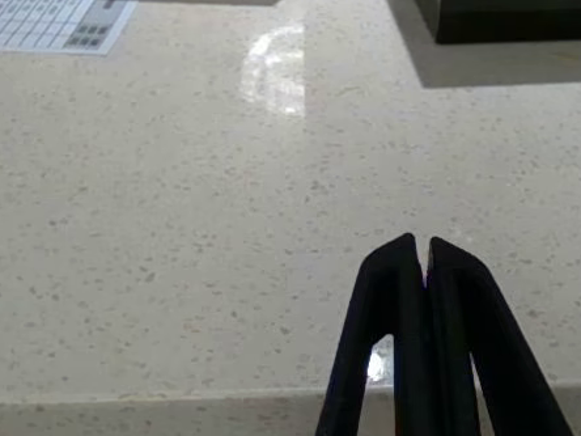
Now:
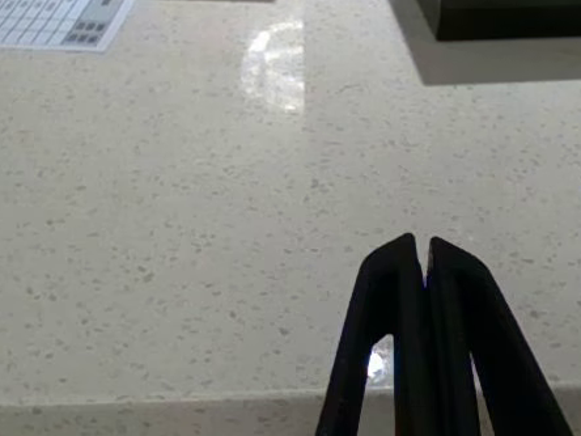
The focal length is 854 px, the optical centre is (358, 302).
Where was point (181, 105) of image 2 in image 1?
[182, 107]
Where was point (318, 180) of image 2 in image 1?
[318, 181]
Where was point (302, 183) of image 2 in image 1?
[303, 185]
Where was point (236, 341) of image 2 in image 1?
[237, 340]
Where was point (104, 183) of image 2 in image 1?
[106, 185]
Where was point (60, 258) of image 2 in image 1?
[63, 258]
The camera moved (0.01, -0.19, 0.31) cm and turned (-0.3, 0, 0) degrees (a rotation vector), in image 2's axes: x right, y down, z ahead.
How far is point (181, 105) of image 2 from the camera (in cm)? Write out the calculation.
In image 1: (182, 107)
Lens distortion: small
Without the rotation = (182, 107) rotated by (0.3, 0, 0) degrees = (182, 102)
Disparity in y = 102 - 105 = -3 px, too small to triangulate
Estimated depth ~ 45.3 cm
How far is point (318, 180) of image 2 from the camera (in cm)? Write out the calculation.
In image 1: (318, 181)
Lens distortion: small
Without the rotation = (318, 181) rotated by (0.3, 0, 0) degrees = (318, 176)
Disparity in y = 176 - 180 = -4 px, too small to triangulate
Estimated depth ~ 40.5 cm
